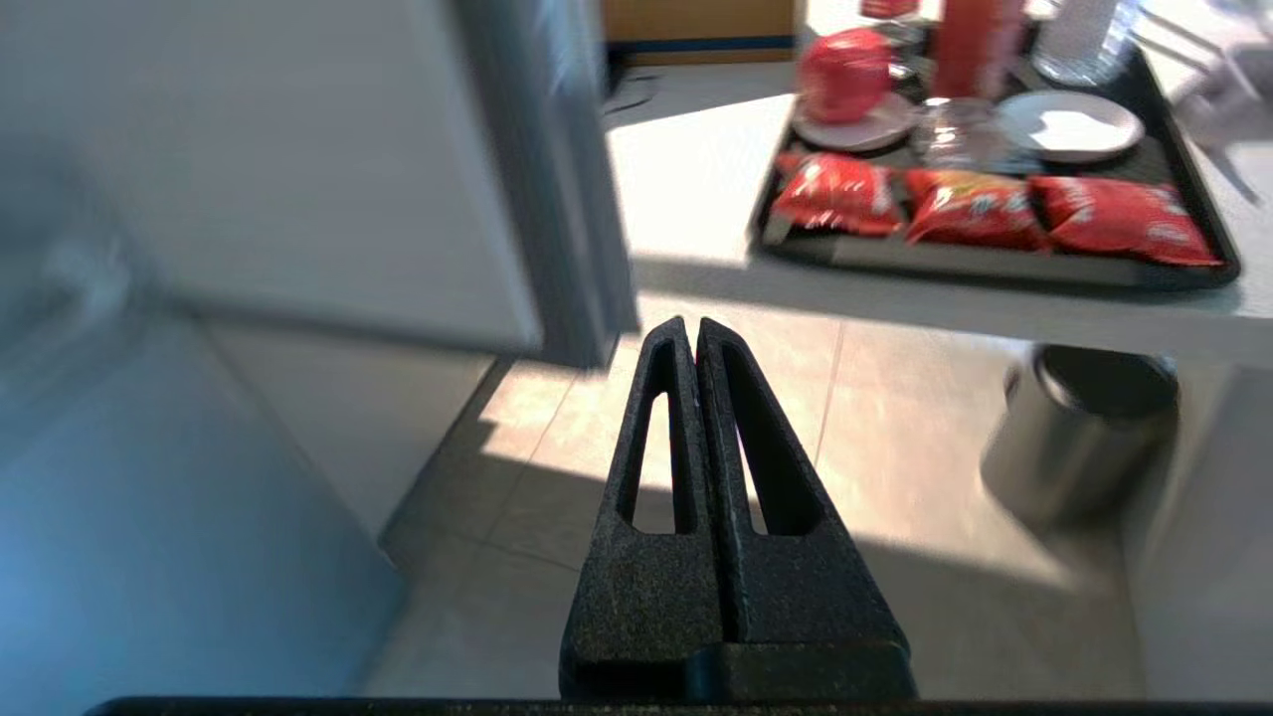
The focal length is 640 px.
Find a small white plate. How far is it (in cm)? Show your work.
Location: (886, 125)
Edges: (798, 134), (914, 116)
Size in pixels = sqrt((914 - 798)^2 + (134 - 116)^2) = 117 px
Real size ≈ 10.1 cm
Depth = focal length * real size / size in pixels = 640 * 10.1 / 117 = 55.2 cm
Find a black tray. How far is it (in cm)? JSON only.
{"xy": [1085, 269], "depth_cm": 38.8}
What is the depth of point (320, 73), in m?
0.354
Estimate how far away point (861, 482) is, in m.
1.281
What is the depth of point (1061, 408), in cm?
104.6
